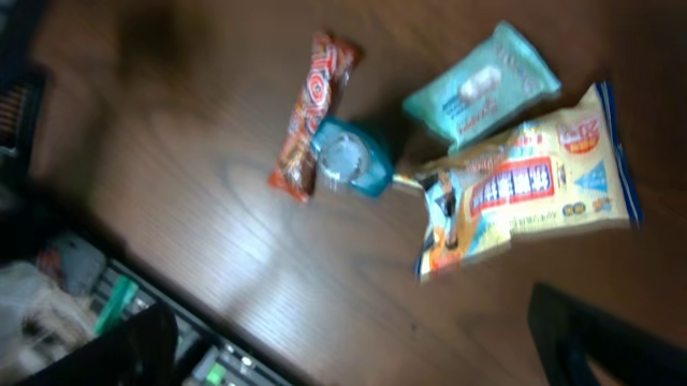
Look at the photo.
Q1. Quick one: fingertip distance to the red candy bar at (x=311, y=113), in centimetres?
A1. The gap is 29.8 cm.

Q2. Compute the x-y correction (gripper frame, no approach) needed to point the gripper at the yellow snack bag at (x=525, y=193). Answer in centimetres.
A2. It's 17.5 cm to the right and 6.8 cm down.

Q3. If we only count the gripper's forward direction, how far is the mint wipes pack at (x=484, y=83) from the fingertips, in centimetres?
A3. About 26.9 cm.

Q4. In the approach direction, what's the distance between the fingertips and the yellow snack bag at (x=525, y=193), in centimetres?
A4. Roughly 22.9 cm.

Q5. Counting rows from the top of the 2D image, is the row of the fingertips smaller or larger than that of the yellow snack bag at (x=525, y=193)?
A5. The row number is larger for the fingertips.

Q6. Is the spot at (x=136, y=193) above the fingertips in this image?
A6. Yes.

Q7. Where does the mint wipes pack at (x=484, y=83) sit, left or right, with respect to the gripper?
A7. Right for the mint wipes pack at (x=484, y=83).

